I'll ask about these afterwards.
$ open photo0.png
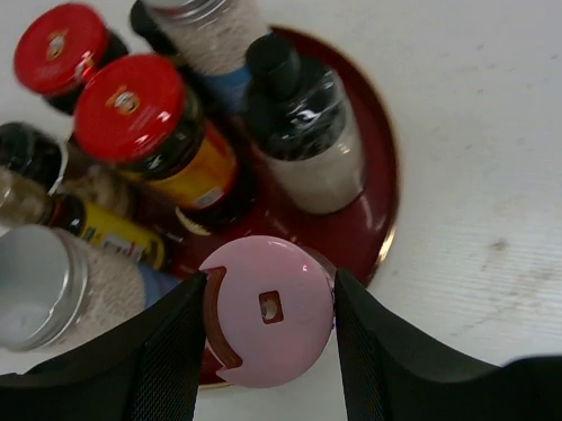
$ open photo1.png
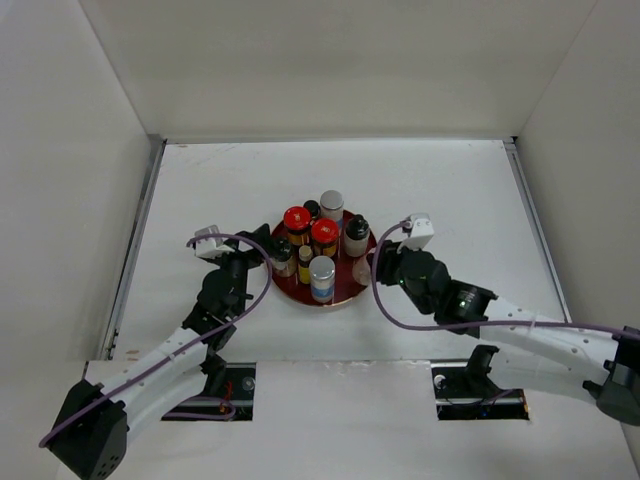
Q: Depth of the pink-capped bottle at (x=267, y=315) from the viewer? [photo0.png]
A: 13.6 centimeters
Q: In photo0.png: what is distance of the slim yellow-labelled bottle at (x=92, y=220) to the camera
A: 27.5 centimeters
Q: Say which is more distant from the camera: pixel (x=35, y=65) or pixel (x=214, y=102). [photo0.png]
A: pixel (x=214, y=102)
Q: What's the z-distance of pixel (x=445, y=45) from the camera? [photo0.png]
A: 35.5 centimeters
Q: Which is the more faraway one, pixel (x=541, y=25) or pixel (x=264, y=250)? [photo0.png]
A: pixel (x=541, y=25)
